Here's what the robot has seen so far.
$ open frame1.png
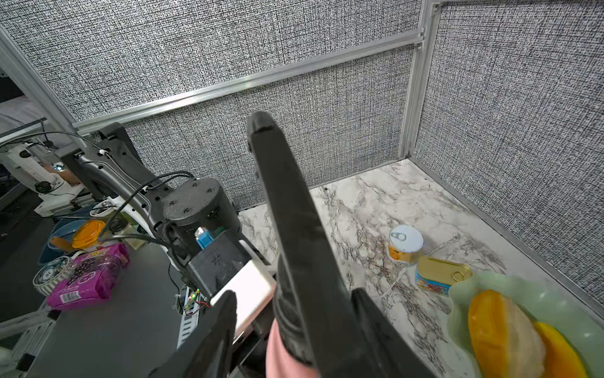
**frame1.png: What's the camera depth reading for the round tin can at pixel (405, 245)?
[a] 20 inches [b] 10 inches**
[a] 20 inches

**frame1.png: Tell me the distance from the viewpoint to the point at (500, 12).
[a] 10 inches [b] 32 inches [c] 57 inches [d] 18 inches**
[d] 18 inches

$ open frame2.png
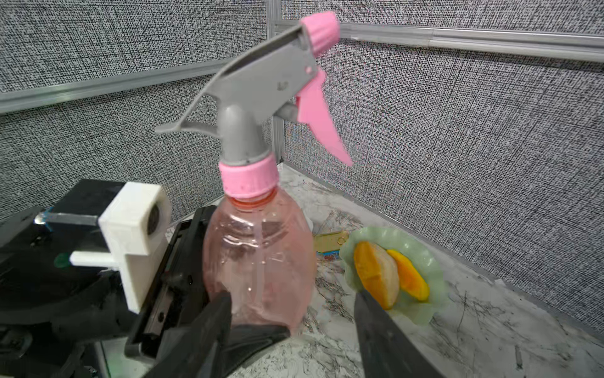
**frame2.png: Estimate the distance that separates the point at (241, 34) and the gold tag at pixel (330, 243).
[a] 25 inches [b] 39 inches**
[a] 25 inches

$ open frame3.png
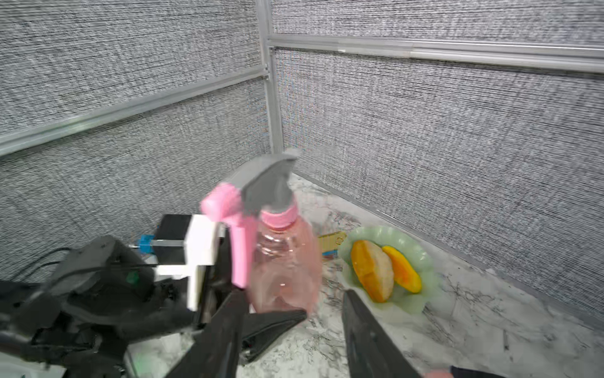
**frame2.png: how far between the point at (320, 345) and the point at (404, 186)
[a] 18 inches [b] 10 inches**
[a] 18 inches

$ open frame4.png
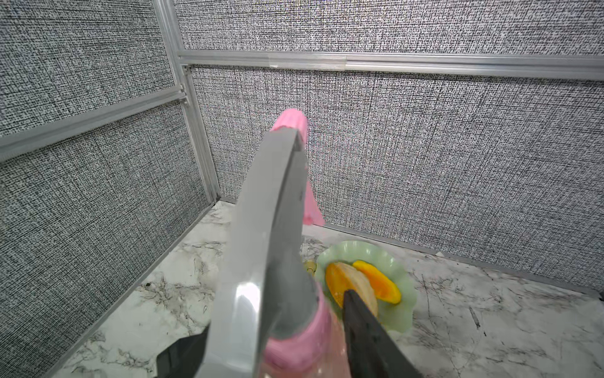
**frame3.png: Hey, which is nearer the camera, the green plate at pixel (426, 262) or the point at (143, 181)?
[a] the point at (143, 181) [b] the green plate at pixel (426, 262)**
[b] the green plate at pixel (426, 262)

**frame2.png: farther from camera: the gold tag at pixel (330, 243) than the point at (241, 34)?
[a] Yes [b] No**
[b] No

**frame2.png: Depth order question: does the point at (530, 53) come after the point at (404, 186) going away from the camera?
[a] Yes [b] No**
[b] No

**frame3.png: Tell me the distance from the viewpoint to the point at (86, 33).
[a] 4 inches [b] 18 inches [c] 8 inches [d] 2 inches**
[b] 18 inches

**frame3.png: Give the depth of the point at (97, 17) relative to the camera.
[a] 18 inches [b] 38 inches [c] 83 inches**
[a] 18 inches

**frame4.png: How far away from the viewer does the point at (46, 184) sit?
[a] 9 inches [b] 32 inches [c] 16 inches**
[c] 16 inches

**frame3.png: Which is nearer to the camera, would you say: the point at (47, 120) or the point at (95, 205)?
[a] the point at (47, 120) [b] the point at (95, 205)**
[a] the point at (47, 120)

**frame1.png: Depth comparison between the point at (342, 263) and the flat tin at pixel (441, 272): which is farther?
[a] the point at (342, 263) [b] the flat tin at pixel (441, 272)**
[a] the point at (342, 263)

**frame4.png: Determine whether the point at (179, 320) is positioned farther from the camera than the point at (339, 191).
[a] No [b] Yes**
[a] No

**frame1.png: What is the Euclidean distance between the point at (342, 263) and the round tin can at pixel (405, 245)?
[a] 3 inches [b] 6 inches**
[b] 6 inches

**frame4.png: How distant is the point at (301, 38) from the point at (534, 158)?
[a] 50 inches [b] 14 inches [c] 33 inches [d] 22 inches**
[d] 22 inches

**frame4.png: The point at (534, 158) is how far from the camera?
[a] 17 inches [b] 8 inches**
[a] 17 inches

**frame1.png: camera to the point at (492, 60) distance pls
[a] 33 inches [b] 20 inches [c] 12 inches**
[b] 20 inches

